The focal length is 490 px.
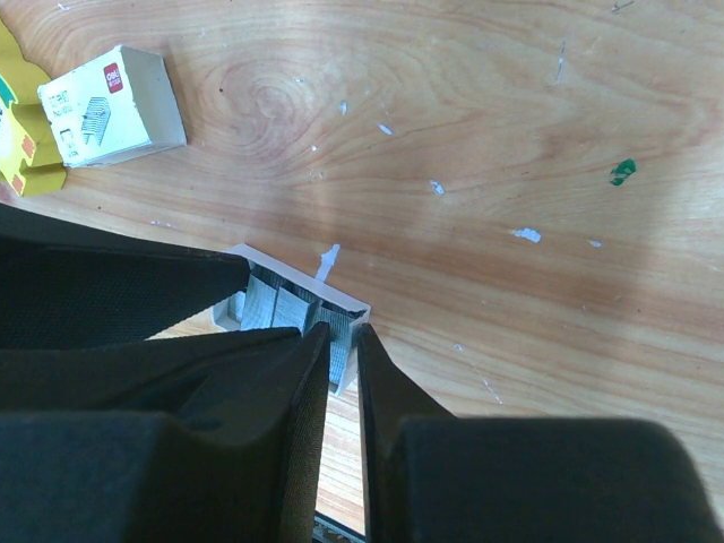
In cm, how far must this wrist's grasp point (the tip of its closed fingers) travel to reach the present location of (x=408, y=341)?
2.0

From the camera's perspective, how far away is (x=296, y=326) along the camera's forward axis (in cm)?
15.7

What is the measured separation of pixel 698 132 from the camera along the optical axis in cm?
9.6

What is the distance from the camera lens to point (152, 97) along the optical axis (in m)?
0.161

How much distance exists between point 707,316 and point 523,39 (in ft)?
0.241

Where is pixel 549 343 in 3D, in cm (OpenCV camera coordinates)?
(4.9, 1.9, 12.8)

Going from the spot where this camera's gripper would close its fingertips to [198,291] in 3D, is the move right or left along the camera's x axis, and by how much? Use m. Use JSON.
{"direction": "left", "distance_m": 0.045}

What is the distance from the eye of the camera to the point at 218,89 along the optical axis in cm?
15.7

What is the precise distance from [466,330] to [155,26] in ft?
0.467

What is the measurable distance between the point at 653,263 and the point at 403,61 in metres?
0.076

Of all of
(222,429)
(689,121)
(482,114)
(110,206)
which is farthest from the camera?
(110,206)

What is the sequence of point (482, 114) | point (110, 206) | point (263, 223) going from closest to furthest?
point (482, 114)
point (263, 223)
point (110, 206)

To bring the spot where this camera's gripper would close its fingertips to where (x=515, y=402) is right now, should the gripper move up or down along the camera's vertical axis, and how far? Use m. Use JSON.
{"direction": "down", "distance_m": 0.019}

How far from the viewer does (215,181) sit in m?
0.172

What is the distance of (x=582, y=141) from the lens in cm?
10.7

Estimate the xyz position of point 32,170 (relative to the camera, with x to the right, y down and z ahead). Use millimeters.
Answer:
(-143, -44, 209)

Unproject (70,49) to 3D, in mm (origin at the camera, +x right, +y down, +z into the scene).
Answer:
(-115, -88, 190)

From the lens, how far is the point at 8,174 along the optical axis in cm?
21.3

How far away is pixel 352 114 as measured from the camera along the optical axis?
13.5 centimetres

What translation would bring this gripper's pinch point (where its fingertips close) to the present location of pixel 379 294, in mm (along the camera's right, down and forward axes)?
(11, -12, 2)

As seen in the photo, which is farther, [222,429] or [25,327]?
[25,327]

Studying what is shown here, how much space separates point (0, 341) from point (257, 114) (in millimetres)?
93

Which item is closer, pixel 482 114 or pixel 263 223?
pixel 482 114

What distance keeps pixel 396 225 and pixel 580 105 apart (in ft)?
0.185

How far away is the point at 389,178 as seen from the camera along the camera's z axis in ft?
0.444

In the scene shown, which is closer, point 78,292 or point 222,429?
point 222,429

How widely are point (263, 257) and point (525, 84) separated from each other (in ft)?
0.325
